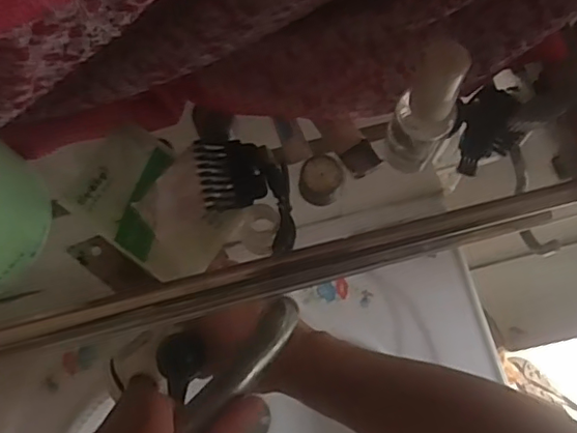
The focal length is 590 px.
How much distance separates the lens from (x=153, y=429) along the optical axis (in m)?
0.308

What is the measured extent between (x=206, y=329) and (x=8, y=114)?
12.85 inches

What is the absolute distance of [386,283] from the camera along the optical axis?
27.18 inches

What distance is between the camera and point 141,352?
57.7 centimetres

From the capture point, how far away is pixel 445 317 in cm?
67.1

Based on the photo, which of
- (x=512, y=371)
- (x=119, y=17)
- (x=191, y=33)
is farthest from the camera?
(x=512, y=371)

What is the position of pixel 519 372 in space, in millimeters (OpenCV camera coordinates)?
(519, 349, 1324)

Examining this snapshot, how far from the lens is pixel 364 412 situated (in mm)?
462

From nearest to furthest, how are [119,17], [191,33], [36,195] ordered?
[119,17]
[191,33]
[36,195]

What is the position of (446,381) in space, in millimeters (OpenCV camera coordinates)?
(115, 119, 430)

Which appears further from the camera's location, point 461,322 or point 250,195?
point 461,322

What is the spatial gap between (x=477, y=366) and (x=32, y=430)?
48.0cm

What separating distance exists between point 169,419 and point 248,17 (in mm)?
208

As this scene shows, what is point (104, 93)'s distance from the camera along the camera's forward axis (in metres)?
0.266

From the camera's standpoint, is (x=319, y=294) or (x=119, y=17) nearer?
(x=119, y=17)

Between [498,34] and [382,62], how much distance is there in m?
0.057

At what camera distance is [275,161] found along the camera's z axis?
322mm

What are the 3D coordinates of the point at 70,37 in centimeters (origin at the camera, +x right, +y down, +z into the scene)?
(-7.5, -6.2, 20.4)

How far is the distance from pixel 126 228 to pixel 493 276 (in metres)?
1.201

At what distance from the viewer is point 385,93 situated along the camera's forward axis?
11.72 inches

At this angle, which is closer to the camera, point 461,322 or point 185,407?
point 185,407

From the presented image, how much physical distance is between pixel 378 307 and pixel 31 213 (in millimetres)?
459

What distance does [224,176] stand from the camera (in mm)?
321
